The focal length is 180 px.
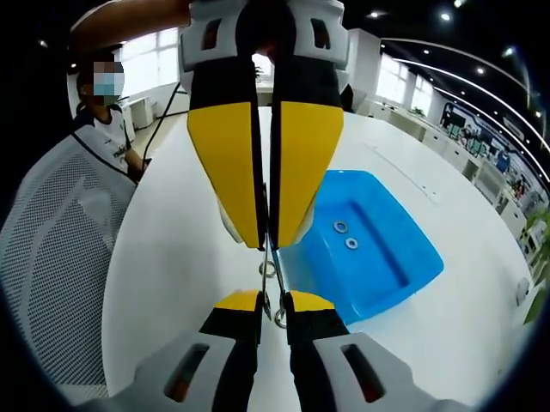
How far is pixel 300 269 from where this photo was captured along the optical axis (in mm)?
173

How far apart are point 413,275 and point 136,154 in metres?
1.076

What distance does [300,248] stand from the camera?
192mm

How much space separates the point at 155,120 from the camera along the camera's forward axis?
335.8 centimetres

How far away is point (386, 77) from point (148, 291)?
5.367 metres

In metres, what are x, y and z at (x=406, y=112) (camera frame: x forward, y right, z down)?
(2.415, 2.437, -1.849)

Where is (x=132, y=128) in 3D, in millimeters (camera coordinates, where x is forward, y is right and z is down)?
(2367, -2731, -1562)

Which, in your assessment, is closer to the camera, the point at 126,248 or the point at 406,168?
the point at 126,248

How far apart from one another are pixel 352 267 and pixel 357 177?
0.123 m

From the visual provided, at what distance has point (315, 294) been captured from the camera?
153mm

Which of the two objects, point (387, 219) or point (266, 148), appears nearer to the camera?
point (387, 219)

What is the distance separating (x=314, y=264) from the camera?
0.163 meters

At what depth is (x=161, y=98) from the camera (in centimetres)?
299.4

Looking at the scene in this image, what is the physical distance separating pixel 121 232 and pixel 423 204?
20.25 inches

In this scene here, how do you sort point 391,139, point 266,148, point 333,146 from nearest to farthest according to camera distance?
1. point 333,146
2. point 266,148
3. point 391,139

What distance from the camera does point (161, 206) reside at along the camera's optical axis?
0.728 ft

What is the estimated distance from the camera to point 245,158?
5.1 cm

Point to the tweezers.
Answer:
(265,260)
